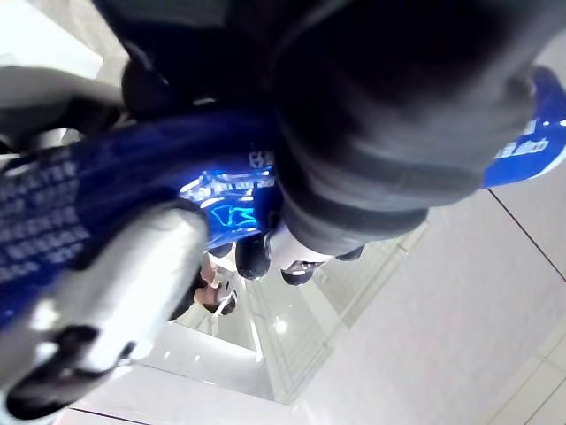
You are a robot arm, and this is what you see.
Prompt: Verify: the spot at (119, 53) has smaller depth from the camera than the spot at (206, 237). Return a boolean.
Response: False

Prompt: Verify: the blue tube seen at (225, 182) has smaller depth from the camera than the spot at (403, 195). Return a boolean.
Response: False

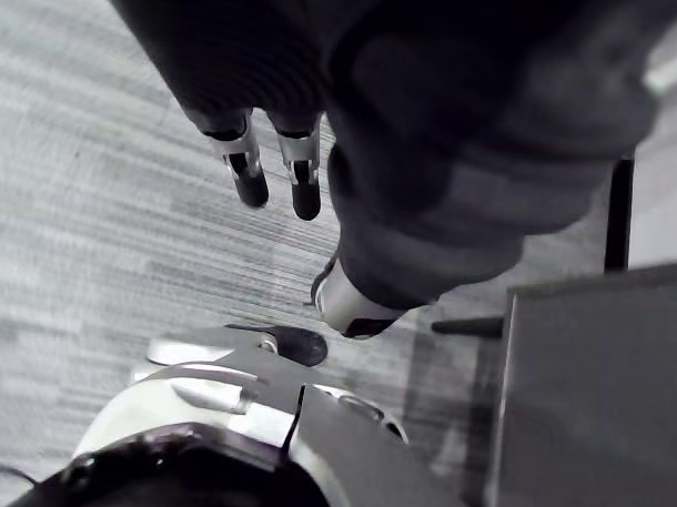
Prompt: Verify: the spot at (21, 50) has smaller depth from the camera than the spot at (595, 418). Return a boolean.
Response: False

Prompt: Verify: the spot at (371, 233) has smaller depth from the camera than the spot at (133, 78). Return a boolean.
Response: True

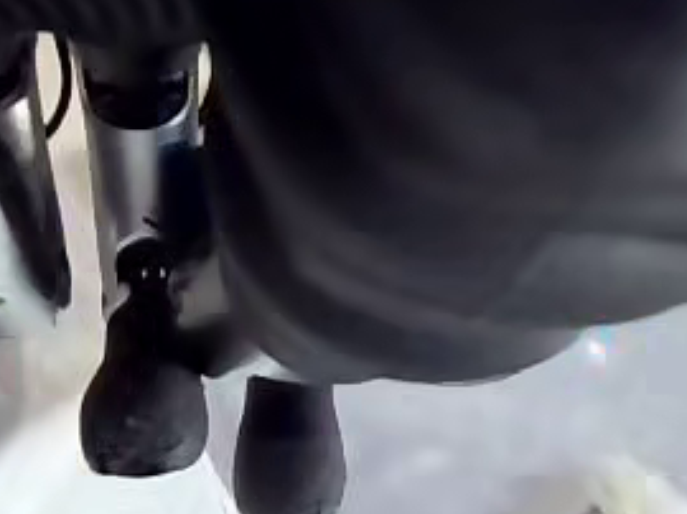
Prompt: Verify: the spot at (571, 136) has smaller depth from the camera than the spot at (141, 354). Return a boolean.
Response: True

Prompt: Verify: the spot at (311, 464) has smaller depth from the camera than the spot at (410, 370). Return a boolean.
Response: False

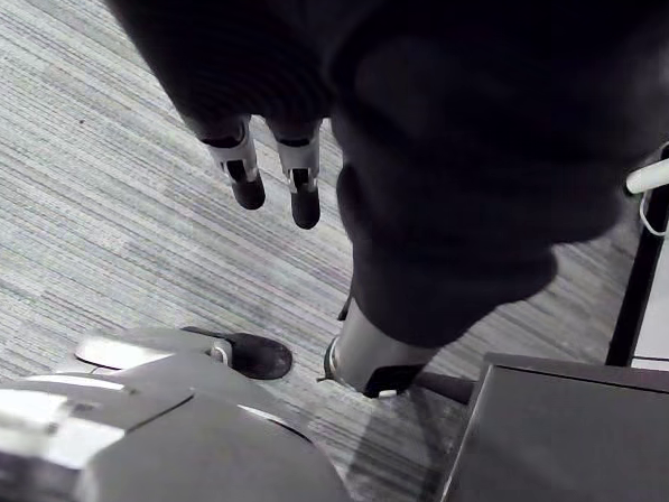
Prompt: Verify: the floor seen at (102, 178) has smaller depth from the camera than the spot at (421, 53). Return a boolean.
Response: False

Prompt: Verify: the spot at (315, 170) has smaller depth from the camera than the spot at (295, 438). Return a boolean.
Response: False

